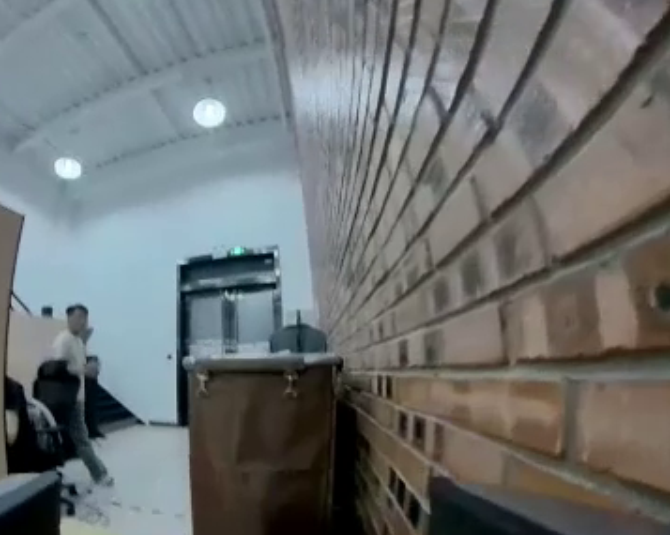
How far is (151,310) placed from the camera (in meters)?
4.140

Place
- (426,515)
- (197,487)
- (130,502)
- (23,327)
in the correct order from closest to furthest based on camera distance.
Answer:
(426,515) → (197,487) → (130,502) → (23,327)

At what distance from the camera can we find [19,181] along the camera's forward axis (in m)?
3.196

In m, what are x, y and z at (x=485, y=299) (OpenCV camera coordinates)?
(0.140, 0.024, 0.267)

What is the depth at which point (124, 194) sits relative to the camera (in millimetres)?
4837

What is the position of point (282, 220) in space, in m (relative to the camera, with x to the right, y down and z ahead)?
(-0.877, -0.828, 4.977)

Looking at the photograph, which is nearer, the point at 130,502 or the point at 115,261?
the point at 130,502

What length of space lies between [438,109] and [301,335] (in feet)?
6.318

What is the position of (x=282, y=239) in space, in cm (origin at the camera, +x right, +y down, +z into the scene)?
(-86.6, -49.2, 486.0)

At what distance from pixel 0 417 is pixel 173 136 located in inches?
235.90

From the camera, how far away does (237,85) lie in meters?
4.597

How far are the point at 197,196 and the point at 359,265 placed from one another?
16.581 ft

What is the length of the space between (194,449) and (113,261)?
5375 mm

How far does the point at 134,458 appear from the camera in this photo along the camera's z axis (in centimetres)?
199.5

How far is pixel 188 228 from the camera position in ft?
15.547

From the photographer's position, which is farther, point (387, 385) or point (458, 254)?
point (387, 385)

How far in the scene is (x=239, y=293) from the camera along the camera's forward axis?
453.6 cm

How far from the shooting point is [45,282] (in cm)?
347.5

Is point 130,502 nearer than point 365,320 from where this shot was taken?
No

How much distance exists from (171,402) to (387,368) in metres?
4.545

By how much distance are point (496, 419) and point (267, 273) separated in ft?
15.248

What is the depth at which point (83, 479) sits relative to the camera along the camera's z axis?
126.6 cm

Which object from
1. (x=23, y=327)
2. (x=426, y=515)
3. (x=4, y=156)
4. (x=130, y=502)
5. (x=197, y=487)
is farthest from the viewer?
(x=4, y=156)
